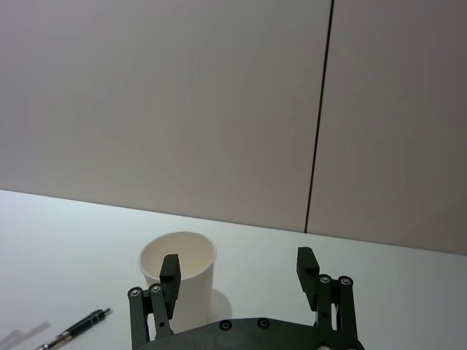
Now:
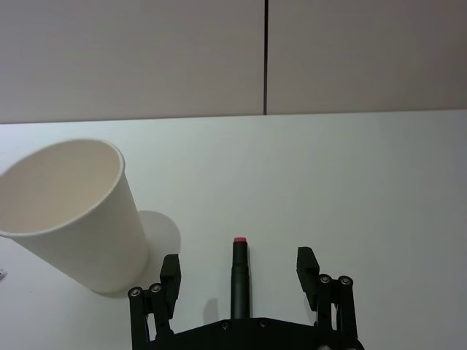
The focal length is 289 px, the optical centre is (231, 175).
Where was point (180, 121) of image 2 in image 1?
[240, 226]
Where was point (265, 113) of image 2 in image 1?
[305, 231]
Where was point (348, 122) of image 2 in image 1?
[372, 249]
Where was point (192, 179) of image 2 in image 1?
[245, 272]
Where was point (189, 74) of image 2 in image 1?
[254, 195]
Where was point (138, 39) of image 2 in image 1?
[225, 169]
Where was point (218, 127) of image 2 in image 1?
[268, 236]
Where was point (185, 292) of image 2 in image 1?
out of view
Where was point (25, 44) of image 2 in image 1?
[154, 161]
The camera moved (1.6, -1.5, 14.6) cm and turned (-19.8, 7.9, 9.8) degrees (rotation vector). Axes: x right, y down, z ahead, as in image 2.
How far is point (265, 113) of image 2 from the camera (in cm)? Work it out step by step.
In image 1: (305, 231)
Lens distortion: small
Corrected for the turn = (305, 231) rotated by (19.8, -7.9, -9.8) degrees = (263, 121)
Parallax in y = 121 - 113 = 8 px, too small to triangulate
Depth by eye ≈ 43.4 cm
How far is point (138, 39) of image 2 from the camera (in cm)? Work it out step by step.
In image 1: (225, 169)
Lens distortion: small
Corrected for the turn = (225, 169) rotated by (19.8, -7.9, -9.8) degrees = (173, 69)
Parallax in x = 173 - 138 = 35 px
Pixels from centre = 173 - 231 = -58 px
Depth = (focal length · move right - pixels from centre · move ahead) / parallax = (289 · 1.6 - (-58) · 14.6) / 35 = (462.4 - (-846.8)) / 35 = 1309.2 / 35 = 37.4 cm
